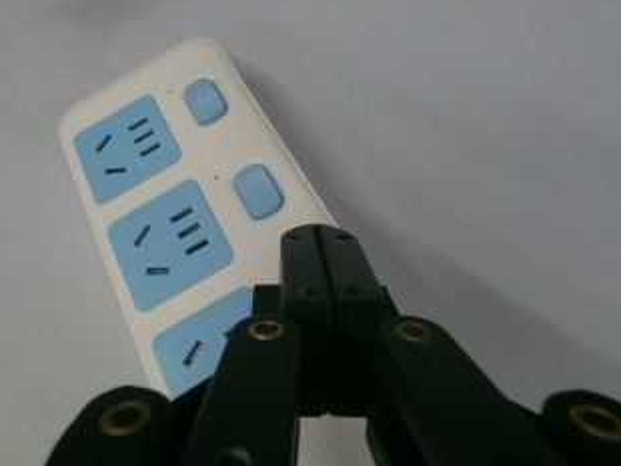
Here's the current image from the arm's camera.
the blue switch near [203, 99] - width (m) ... 0.011
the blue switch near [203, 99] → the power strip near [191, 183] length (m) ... 0.032
